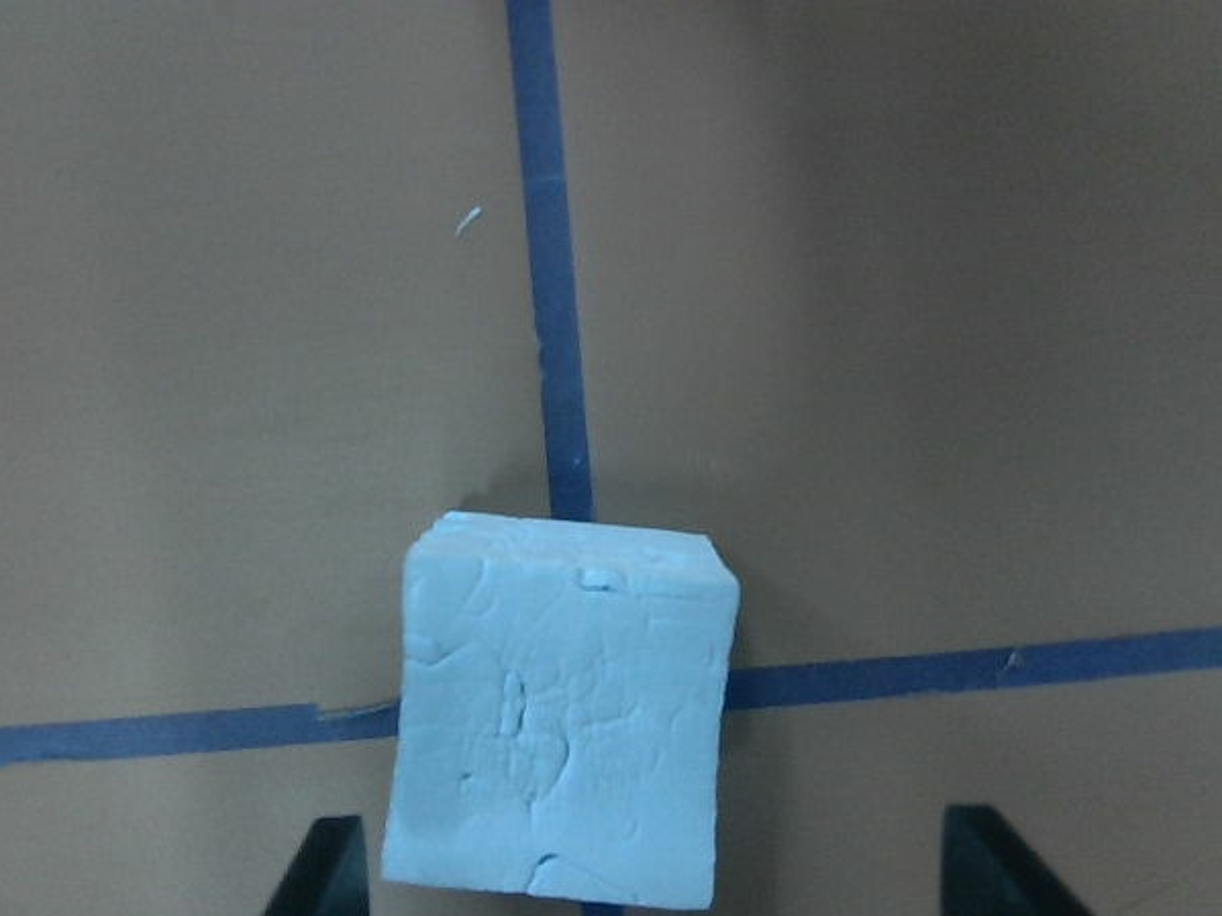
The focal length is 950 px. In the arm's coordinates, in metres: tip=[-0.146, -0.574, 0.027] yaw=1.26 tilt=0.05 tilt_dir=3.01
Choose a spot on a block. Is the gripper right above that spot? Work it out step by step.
Block: at (559, 704)
Where the gripper would land: (648, 832)
Gap right in the image ≈ -0.014 m
Gap up in the image ≈ 0.024 m
Image right, in the arm's axes = (cos(yaw), sin(yaw)) = (cos(1.26), sin(1.26)) = (0.306, 0.952)
Image up, in the arm's axes = (-sin(yaw), cos(yaw)) = (-0.952, 0.306)
Move = gap right · image right + gap up · image up = -0.014 · (0.306, 0.952) + 0.024 · (-0.952, 0.306) = (-0.027, -0.006) m
Goal = tip + move = (-0.146, -0.574) + (-0.027, -0.006) = (-0.173, -0.580) m
Length of the move = √((-0.027)² + (-0.006)²) = 0.028 m
Lined up (within 0.02 m)? 0.028 ≥ 0.02, so no
